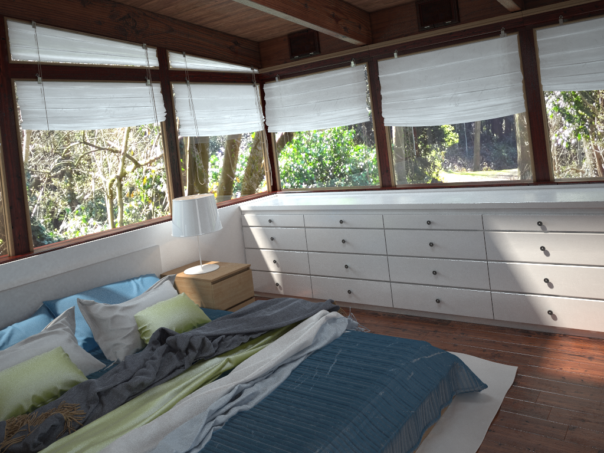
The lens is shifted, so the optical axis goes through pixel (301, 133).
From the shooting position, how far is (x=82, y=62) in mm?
3912

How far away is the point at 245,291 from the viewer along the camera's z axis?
13.3 feet

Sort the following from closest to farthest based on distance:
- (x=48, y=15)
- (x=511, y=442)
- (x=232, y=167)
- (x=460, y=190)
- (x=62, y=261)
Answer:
(x=511, y=442) → (x=62, y=261) → (x=48, y=15) → (x=460, y=190) → (x=232, y=167)

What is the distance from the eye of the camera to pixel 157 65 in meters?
4.47

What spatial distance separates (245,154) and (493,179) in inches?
95.4

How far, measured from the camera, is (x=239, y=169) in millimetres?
5229

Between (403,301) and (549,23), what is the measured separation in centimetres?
240

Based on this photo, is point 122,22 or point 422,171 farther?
point 422,171

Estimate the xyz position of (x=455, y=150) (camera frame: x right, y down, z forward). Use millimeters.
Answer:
(1319, 146, 4418)

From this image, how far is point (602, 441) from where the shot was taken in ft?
7.46

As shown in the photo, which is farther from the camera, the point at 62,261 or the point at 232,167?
the point at 232,167

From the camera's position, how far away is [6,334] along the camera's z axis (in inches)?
117

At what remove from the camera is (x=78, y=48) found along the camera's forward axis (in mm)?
3904

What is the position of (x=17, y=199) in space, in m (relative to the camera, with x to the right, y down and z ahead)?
(-1.92, 0.45, 3.47)

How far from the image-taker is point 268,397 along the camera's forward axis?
2389mm

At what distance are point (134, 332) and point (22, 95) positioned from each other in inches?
69.8

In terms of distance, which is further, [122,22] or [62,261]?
[122,22]

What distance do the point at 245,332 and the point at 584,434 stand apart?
171 centimetres

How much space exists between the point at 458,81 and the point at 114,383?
3.28 m

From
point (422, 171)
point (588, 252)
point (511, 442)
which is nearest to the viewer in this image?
point (511, 442)

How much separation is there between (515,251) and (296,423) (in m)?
2.03

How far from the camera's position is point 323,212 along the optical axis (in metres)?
4.42

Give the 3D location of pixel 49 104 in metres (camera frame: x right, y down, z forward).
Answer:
(-1.81, -0.21, 3.69)
